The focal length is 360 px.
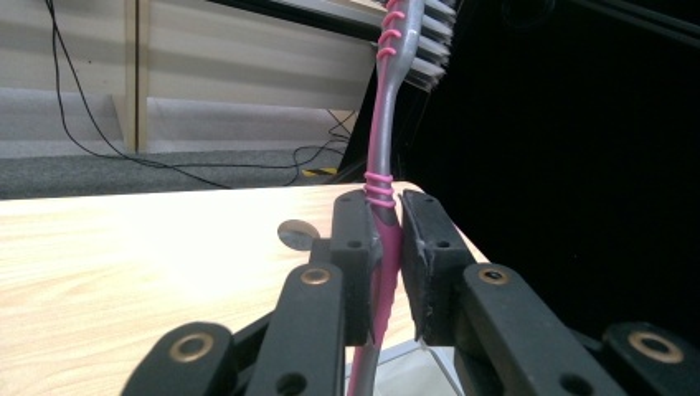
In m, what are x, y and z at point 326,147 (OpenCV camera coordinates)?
(-0.130, -0.290, 2.089)

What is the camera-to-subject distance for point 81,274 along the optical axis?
282mm

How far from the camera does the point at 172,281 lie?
1.003ft

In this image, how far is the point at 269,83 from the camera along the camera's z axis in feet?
5.034

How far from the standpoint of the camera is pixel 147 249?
1.054 ft

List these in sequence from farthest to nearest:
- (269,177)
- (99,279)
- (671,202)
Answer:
(269,177) → (671,202) → (99,279)

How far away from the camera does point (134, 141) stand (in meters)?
1.401

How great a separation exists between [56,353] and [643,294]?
1.075 metres

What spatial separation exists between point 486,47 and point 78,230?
1.212 metres

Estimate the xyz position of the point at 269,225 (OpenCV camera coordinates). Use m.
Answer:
(-0.088, 0.031, 0.401)

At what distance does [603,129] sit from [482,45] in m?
0.480

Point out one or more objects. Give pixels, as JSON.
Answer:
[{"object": "pink toothbrush", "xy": [388, 165]}]

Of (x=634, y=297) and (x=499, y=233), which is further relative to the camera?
(x=499, y=233)

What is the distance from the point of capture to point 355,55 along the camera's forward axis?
1661mm

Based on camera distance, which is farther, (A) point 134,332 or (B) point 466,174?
(B) point 466,174

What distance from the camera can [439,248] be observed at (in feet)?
0.251

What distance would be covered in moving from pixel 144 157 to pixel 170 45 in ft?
1.541

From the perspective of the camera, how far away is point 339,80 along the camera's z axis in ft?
5.605
